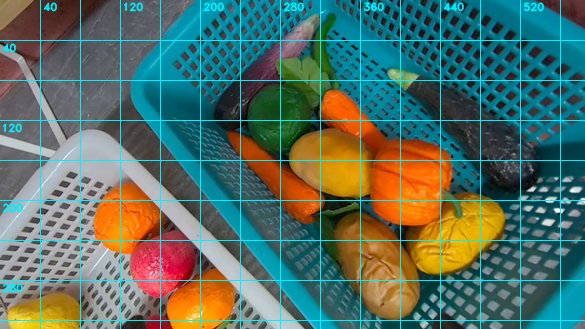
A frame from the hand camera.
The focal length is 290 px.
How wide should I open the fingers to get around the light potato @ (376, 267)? Approximately 2.0in.
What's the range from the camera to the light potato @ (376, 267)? That's 9.0in.
